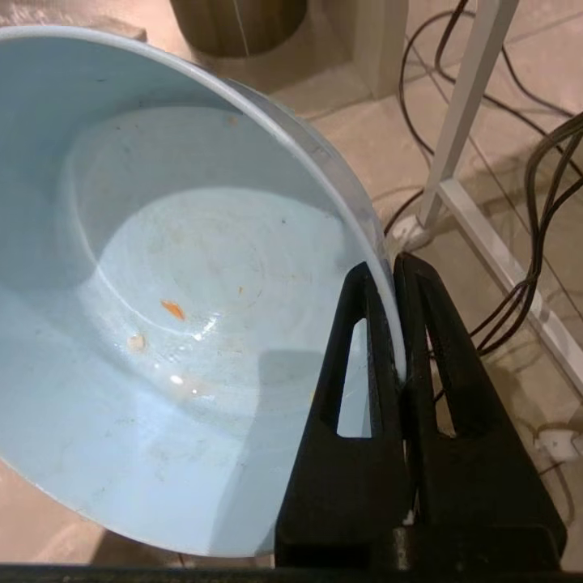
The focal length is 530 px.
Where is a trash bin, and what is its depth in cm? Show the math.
Pixel: (229, 27)
Opposite edges: (180, 28), (296, 28)
Size in the image = 296 − 180 = 116 px
True size ≈ 18.6 cm
Distance from the camera = focal length × true size ÷ size in the image = 530 × 18.6 ÷ 116 = 85.0 cm
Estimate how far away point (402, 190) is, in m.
0.782
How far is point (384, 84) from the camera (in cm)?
80.0
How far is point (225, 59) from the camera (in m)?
0.856
